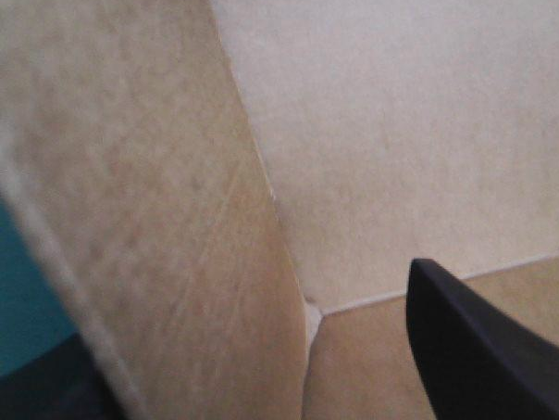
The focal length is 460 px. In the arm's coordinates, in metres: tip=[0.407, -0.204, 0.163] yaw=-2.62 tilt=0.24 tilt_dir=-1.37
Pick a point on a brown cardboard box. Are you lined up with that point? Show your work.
Brown cardboard box: pixel (405, 118)
Where the gripper would land: (281, 222)
Error right in the image: about 0.054 m
Error up in the image: about 0.043 m
Image right, in the arm's axes = (cos(yaw), sin(yaw)) = (cos(-2.62), sin(-2.62)) = (-0.867, -0.498)
Image up, in the arm's axes = (-sin(yaw), cos(yaw)) = (0.498, -0.867)
Move = error right * image right + error up * image up = 0.054 * (-0.867, -0.498) + 0.043 * (0.498, -0.867) = (-0.025, -0.064) m
New position = tip + move = (0.407, -0.204) + (-0.025, -0.064) = (0.382, -0.268) m
Distance to move = sqrt((-0.025)^2 + (-0.064)^2) = 0.069 m
Lined up (within 0.02 m)? 0.069 >= 0.02, so no
